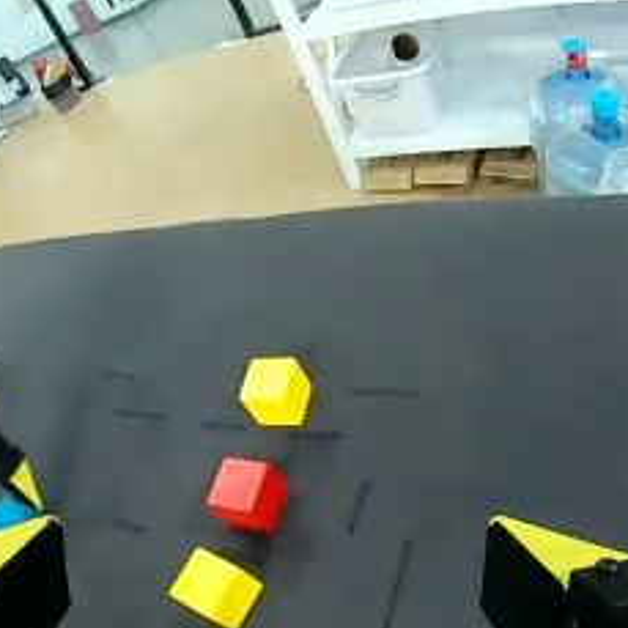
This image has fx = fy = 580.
A gripper closing on the red cube at pixel column 250, row 492 needs an opening of about 3.9 centimetres.
Along the camera's viewing axis, the yellow cube at pixel column 212, row 588 is 26.6 centimetres out.
